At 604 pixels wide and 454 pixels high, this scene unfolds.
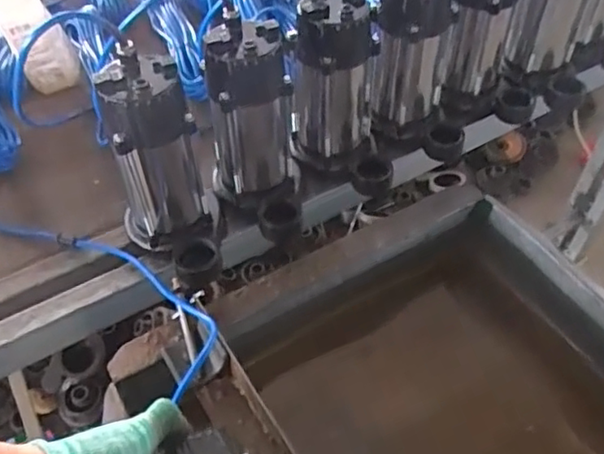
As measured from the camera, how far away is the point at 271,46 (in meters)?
0.668

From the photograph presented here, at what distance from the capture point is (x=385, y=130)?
2.827ft

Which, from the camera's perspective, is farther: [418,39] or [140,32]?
[140,32]

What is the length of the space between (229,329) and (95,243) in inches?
8.06

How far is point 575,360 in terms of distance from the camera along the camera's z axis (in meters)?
0.775

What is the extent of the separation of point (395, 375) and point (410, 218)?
20.9 centimetres

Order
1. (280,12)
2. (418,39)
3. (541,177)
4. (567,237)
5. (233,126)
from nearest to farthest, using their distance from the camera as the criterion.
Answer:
1. (233,126)
2. (418,39)
3. (280,12)
4. (567,237)
5. (541,177)

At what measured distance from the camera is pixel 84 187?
799mm

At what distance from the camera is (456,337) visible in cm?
79.7

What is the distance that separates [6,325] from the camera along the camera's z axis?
680mm

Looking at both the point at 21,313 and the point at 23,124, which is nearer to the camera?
the point at 21,313

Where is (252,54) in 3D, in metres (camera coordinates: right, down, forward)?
(-0.053, -0.186, 0.655)

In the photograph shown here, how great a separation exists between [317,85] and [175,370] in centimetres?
37.2

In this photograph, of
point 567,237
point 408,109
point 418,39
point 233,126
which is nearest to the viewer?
point 233,126

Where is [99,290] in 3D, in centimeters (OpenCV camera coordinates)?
(-24.1, 7.6, 71.3)

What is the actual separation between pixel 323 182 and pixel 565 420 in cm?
43.4

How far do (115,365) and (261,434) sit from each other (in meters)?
0.181

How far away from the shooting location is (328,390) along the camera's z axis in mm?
797

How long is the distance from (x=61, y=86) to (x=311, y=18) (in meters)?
0.452

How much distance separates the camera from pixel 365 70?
2.479 ft

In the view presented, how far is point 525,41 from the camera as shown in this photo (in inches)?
35.47

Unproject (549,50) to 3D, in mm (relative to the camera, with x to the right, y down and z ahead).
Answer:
(367, -260, 908)

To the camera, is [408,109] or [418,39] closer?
[418,39]
